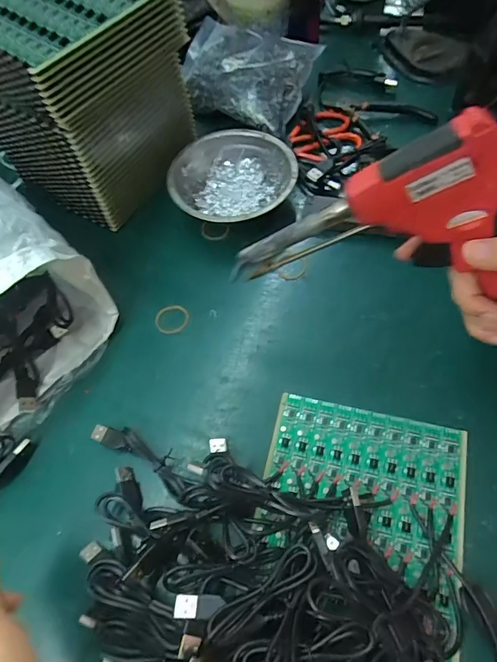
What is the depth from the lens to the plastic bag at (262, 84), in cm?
50.7
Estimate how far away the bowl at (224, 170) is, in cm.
44.1
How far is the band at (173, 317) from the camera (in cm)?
39.7
